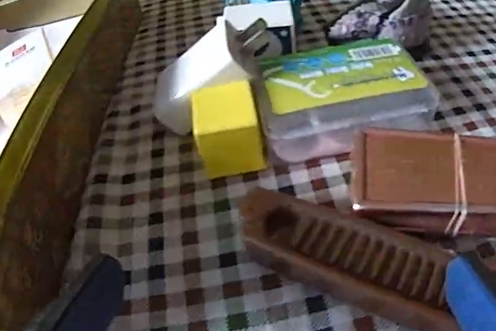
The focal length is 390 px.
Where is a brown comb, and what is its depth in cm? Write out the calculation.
Location: (344, 259)
Edges: (342, 301), (372, 221)
Size in the image = sqrt((372 - 342)^2 + (301 - 221)^2) = 85 px
True size ≈ 2.8 cm
Depth = focal length * true size / size in the image = 390 * 2.8 / 85 = 12.8 cm
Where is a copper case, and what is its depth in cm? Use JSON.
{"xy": [443, 183], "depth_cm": 13.3}
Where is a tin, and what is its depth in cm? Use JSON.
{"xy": [52, 170], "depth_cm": 13.6}
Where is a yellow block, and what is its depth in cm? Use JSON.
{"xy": [227, 128], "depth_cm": 14.6}
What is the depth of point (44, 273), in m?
0.118
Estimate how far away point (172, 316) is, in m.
0.121
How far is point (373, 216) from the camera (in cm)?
12.9
